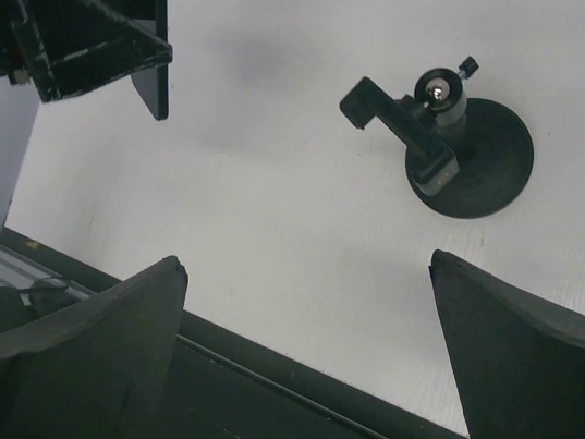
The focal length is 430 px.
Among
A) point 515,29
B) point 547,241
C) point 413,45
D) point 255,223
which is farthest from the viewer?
point 255,223

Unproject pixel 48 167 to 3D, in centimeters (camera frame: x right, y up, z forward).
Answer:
(-38.4, 8.3, 68.1)

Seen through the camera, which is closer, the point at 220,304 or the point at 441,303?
the point at 441,303

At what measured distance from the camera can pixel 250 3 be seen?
1.724ft

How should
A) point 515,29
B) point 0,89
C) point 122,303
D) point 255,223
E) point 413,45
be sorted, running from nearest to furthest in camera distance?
1. point 122,303
2. point 515,29
3. point 413,45
4. point 255,223
5. point 0,89

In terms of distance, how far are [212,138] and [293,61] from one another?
13.6 centimetres

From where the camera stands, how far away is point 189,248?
52.5 centimetres

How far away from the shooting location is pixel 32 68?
227 millimetres

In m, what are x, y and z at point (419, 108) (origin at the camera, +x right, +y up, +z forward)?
(0.069, 0.061, 0.227)

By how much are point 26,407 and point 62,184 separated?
670mm

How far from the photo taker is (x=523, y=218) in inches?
13.99

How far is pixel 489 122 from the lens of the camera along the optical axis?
0.366 meters

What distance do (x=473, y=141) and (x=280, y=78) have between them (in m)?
0.233

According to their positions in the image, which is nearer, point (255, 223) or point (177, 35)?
point (255, 223)

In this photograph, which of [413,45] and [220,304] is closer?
[413,45]

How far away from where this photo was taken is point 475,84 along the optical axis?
386mm

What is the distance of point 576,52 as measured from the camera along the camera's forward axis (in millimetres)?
349

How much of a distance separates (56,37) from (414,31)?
32.8 cm

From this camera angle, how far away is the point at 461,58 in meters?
0.395

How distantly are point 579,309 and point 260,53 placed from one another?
1.383ft

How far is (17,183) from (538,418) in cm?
82.0

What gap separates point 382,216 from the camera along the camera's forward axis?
415mm

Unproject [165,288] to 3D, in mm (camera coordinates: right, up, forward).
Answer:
(-39, -21, 132)
